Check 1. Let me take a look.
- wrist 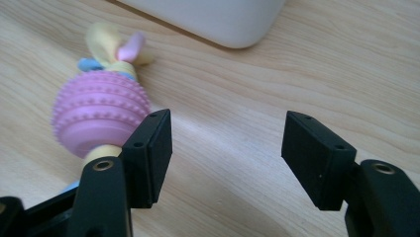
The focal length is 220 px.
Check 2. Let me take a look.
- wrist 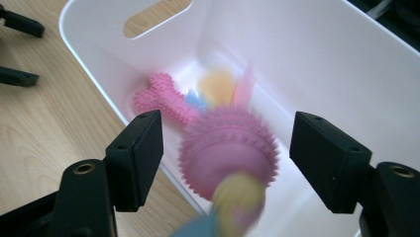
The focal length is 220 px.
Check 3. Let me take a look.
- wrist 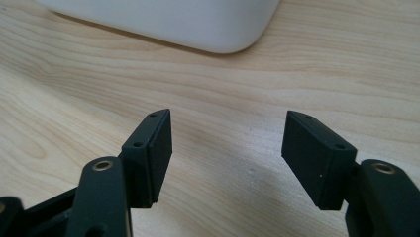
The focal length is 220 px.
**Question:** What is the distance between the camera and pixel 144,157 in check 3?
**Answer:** The camera is 0.070 m from pixel 144,157 in check 3.

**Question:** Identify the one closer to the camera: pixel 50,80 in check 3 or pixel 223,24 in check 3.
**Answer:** Pixel 223,24 in check 3 is closer to the camera.

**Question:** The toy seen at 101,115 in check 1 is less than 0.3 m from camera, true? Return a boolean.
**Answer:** True

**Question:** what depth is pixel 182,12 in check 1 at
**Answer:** It's 0.187 m away.

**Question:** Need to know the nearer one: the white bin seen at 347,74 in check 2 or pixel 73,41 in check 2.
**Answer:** Pixel 73,41 in check 2 is nearer the lens.

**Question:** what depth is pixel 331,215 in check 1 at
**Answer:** Estimated at 0.147 m.

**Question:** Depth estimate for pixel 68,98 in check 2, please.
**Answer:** Its depth is about 0.275 m.

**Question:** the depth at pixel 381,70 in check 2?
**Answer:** 0.174 m from the camera.

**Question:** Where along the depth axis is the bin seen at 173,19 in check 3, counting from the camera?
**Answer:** It's roughly 0.148 m from the lens.

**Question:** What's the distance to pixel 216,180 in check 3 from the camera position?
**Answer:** I'd say 0.127 m.

